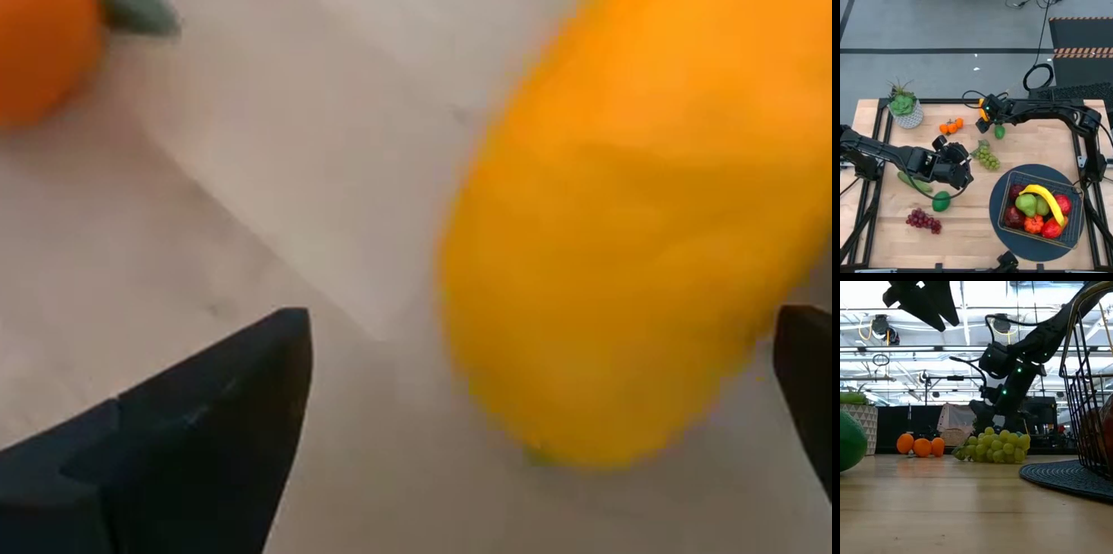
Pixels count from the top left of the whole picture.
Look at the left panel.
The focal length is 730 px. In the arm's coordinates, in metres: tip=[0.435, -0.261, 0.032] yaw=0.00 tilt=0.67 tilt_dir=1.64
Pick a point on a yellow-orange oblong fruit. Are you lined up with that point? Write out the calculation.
Yellow-orange oblong fruit: at (682, 140)
Spot straight below the gripper: (541, 334)
Offset right in the picture ≈ 0.019 m
Offset up in the picture ≈ 0.025 m
Picture right, in the arm's axes = (cos(yaw), sin(yaw)) = (cos(0.00), sin(0.00)) = (1.000, 0.000)
Picture up, in the arm's axes = (-sin(yaw), cos(yaw)) = (0.000, 1.000)
Move = offset right × picture right + offset up × picture up = 0.019 × (1.000, 0.000) + 0.025 × (0.000, 1.000) = (0.019, 0.025) m
Target = tip + move = (0.435, -0.261) + (0.019, 0.025) = (0.454, -0.236) m
Length of the move = √(0.019² + 0.025²) = 0.031 m
Lined up (within 0.02 m)? 0.031 ≥ 0.02, so no
